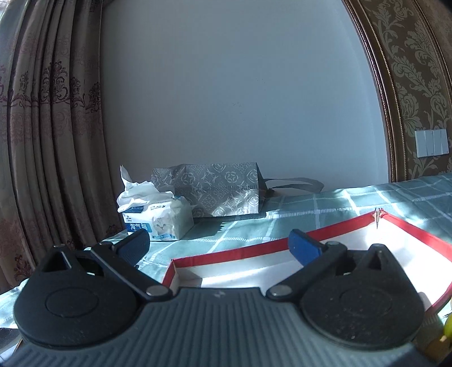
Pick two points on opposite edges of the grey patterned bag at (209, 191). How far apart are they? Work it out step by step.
True size ~ 12.5 cm
Endpoints: (208, 164), (210, 216)
Size in the image = sqrt((210 - 208)**2 + (216 - 164)**2) = 52 px
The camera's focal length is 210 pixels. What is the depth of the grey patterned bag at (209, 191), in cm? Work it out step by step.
Depth = focal length * true size / size in the image = 210 * 12.5 / 52 = 50.5 cm
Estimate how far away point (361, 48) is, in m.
0.487
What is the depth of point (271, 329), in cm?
4.4
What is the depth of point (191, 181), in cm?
51.8
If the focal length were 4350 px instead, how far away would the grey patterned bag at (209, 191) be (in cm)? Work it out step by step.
Depth = focal length * true size / size in the image = 4350 * 12.5 / 52 = 1045.7 cm
